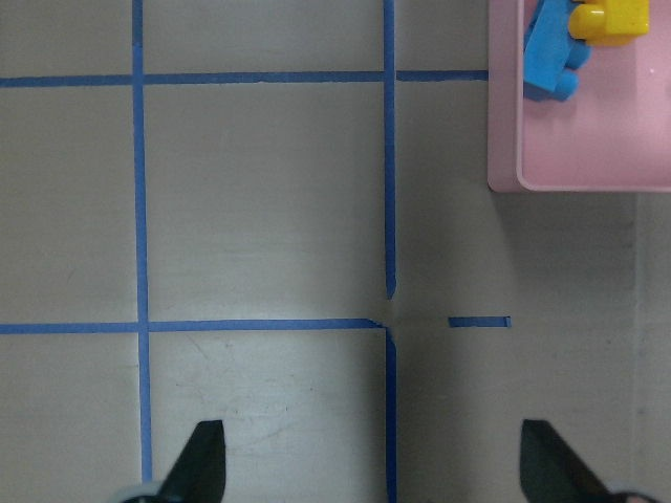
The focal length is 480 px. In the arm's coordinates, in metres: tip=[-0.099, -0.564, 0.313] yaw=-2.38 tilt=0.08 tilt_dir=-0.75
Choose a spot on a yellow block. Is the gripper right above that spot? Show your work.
Yellow block: pixel (600, 21)
Where the gripper would land: (353, 303)
Offset right in the picture ≈ 0.207 m
Offset up in the picture ≈ 0.243 m
Picture right, in the arm's axes = (cos(yaw), sin(yaw)) = (cos(-2.38), sin(-2.38)) = (-0.724, -0.690)
Picture up, in the arm's axes = (-sin(yaw), cos(yaw)) = (0.690, -0.724)
Move = offset right · picture right + offset up · picture up = 0.207 · (-0.724, -0.690) + 0.243 · (0.690, -0.724) = (0.018, -0.319) m
New position = tip + move = (-0.099, -0.564) + (0.018, -0.319) = (-0.081, -0.883) m
Distance to move = √(0.018² + (-0.319)²) = 0.320 m
Lined up (within 0.02 m)? 0.320 ≥ 0.02, so no
